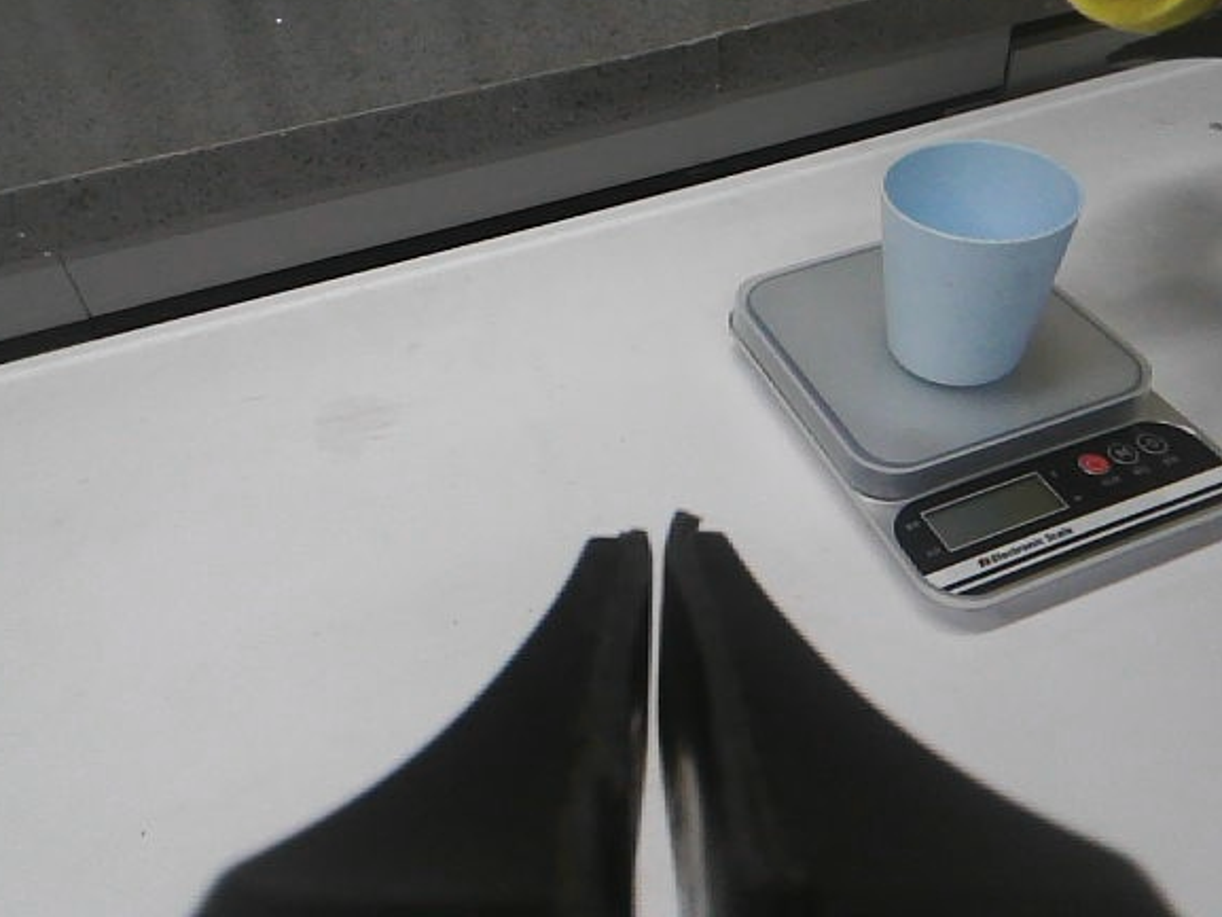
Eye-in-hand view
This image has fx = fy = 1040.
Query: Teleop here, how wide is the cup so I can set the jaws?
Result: about 66 millimeters
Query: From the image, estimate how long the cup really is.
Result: about 100 millimeters
